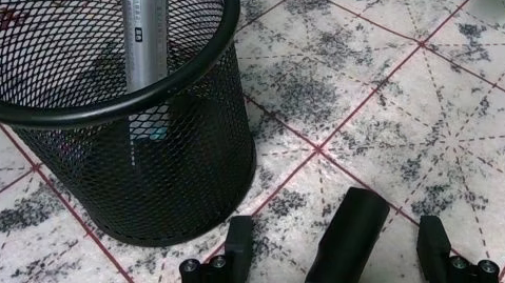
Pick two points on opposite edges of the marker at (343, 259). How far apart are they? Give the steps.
Physical size ≈ 1.9 cm
Edge pixels: (318, 248), (362, 267)
Size in the image = √((362 − 318)² + (267 − 248)²) = 48 px
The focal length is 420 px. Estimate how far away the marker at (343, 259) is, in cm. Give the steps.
Distance from the camera = focal length × physical size / size in the image = 420 × 1.9 / 48 = 16.6 cm
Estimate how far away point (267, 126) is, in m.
0.218
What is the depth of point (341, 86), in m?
0.236
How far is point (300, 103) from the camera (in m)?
0.228
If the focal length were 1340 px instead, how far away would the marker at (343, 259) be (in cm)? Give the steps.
Distance from the camera = focal length × physical size / size in the image = 1340 × 1.9 / 48 = 53.0 cm
